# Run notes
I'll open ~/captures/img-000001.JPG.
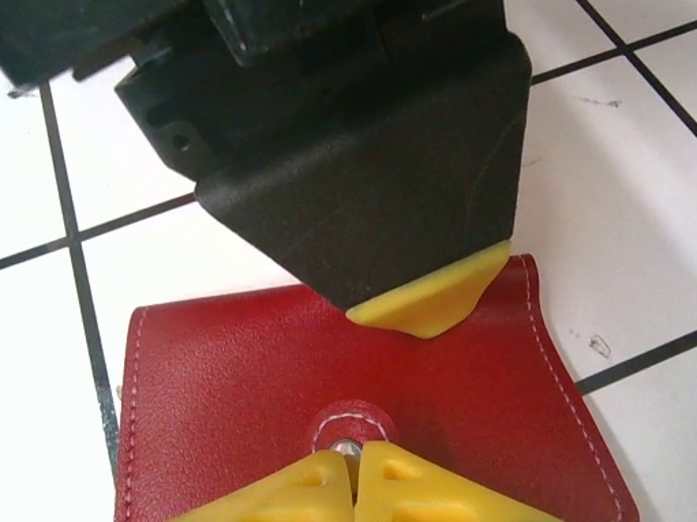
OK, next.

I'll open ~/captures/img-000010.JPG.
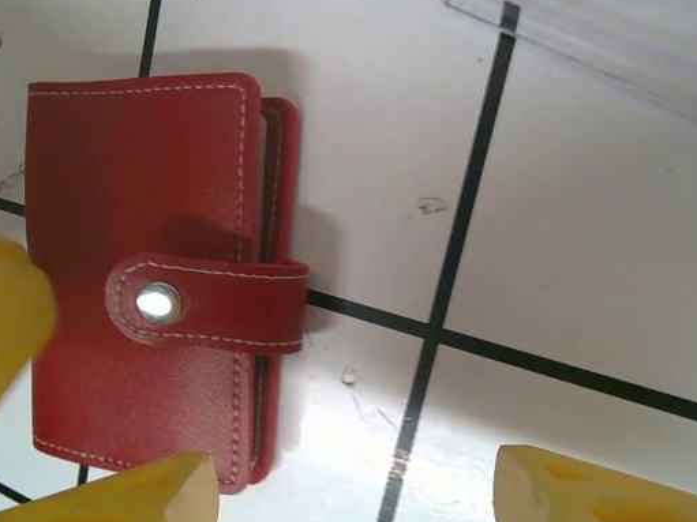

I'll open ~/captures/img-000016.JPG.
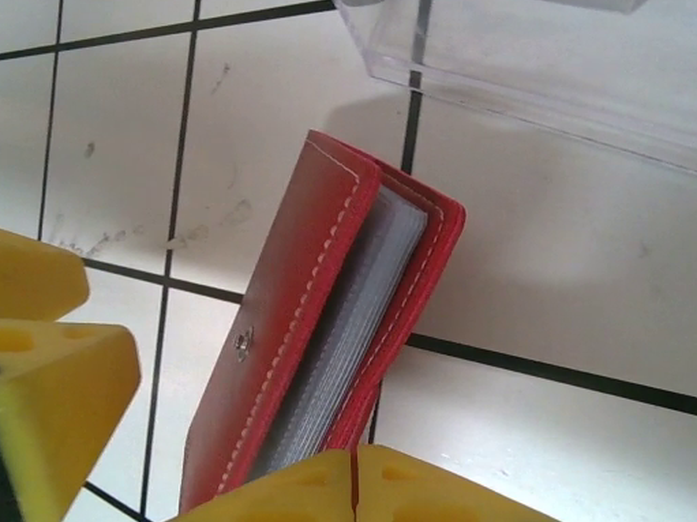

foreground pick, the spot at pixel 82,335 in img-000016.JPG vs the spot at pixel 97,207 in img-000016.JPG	The spot at pixel 82,335 in img-000016.JPG.
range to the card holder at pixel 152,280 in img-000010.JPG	0.117 m.
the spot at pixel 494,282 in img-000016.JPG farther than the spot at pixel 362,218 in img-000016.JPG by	0.044 m.
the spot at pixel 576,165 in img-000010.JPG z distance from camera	0.119 m.
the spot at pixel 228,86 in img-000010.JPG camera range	0.127 m.
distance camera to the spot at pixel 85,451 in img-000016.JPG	0.102 m.
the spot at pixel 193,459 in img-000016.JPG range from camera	0.149 m.
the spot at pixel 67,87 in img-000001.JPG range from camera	0.199 m.
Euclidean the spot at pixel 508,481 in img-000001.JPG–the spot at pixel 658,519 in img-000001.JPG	0.040 m.
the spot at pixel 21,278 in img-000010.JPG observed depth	0.111 m.
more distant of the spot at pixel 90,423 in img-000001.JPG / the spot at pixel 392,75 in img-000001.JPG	The spot at pixel 90,423 in img-000001.JPG.
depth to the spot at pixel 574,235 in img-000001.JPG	0.162 m.
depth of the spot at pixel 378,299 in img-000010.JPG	0.136 m.
